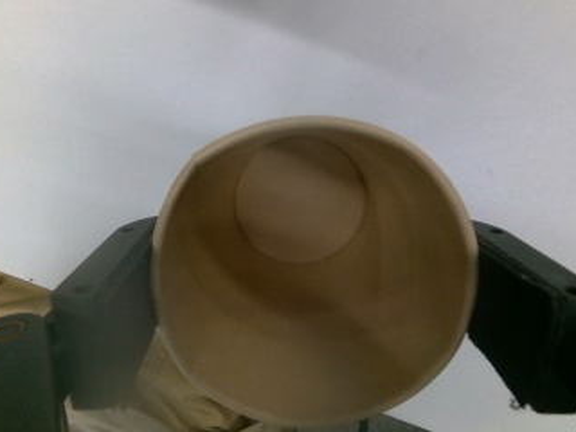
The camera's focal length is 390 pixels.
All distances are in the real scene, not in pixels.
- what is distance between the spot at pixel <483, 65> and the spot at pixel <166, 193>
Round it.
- 0.19 m
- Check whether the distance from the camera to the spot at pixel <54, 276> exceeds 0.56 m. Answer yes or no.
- no
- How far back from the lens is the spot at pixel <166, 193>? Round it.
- 0.23 m
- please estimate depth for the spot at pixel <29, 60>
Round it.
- 0.21 m
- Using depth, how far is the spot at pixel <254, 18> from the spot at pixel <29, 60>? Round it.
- 0.13 m
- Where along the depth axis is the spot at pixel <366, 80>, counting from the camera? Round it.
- 0.22 m
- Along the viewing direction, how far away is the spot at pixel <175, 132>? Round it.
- 0.22 m
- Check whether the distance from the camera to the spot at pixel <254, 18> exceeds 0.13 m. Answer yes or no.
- yes
